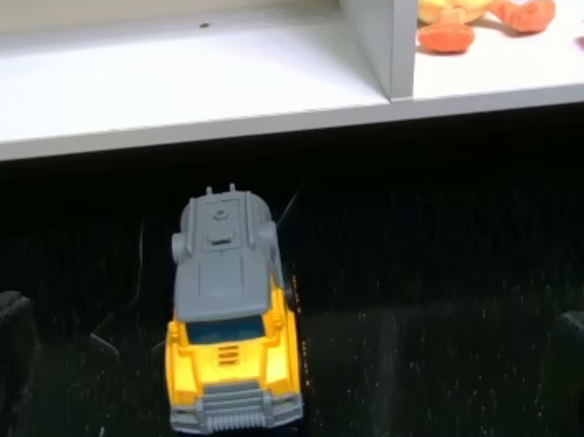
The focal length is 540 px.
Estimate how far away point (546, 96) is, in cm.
29.3
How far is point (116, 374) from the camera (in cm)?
27.3
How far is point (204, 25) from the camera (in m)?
0.427
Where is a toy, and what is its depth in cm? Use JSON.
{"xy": [232, 360], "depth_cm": 21.4}
